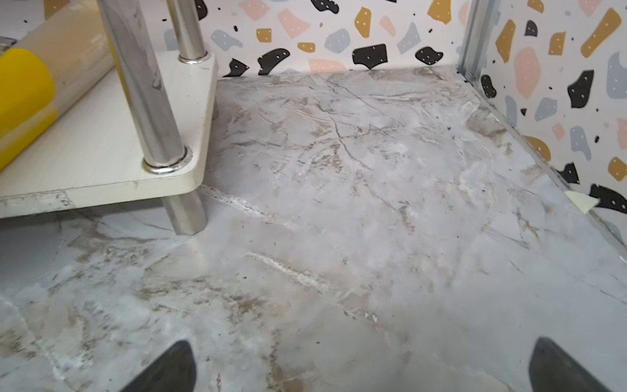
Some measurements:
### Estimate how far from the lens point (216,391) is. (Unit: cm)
Estimated at 21 cm.

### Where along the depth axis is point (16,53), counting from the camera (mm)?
I'd estimate 251 mm.

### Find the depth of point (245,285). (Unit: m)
Roughly 0.26 m from the viewpoint.

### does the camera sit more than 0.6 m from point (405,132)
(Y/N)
N

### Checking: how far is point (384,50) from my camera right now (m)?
Estimated at 0.51 m.

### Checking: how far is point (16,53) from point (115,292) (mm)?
About 163 mm.

